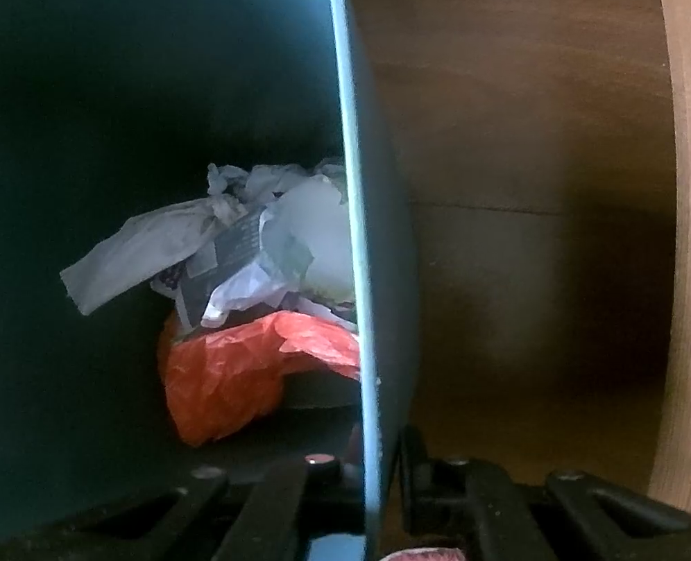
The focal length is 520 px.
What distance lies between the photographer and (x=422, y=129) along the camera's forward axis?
36.8 cm

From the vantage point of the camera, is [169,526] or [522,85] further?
[522,85]

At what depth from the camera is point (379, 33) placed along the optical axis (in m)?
0.378

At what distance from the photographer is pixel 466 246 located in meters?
0.358

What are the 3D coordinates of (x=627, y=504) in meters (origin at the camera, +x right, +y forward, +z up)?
(0.046, 0.069, -0.036)

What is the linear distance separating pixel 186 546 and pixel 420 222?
321 millimetres

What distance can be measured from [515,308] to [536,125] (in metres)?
0.136

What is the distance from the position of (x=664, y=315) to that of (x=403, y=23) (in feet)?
0.996

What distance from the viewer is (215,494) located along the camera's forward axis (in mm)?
78

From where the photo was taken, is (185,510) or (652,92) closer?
(185,510)

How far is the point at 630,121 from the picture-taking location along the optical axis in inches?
13.08

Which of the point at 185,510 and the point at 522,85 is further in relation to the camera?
the point at 522,85

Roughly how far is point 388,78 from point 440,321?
19.0cm

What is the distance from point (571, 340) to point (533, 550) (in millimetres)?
311

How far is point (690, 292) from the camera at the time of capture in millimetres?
178

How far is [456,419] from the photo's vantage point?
35.5cm

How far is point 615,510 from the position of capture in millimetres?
69

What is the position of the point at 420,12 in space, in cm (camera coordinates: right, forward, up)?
(5.5, 37.1, 21.8)

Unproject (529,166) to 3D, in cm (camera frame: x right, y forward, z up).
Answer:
(13.2, 34.9, 8.4)

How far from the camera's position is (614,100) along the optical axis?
0.335 m

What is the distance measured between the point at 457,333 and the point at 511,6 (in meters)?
0.264
